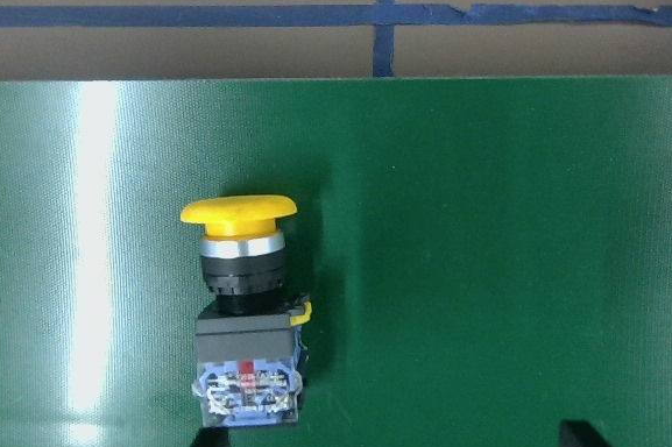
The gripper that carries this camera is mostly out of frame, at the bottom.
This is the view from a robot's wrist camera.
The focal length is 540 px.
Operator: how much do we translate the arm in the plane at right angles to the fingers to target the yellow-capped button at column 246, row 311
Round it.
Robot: left 2 inches / up 1 inch
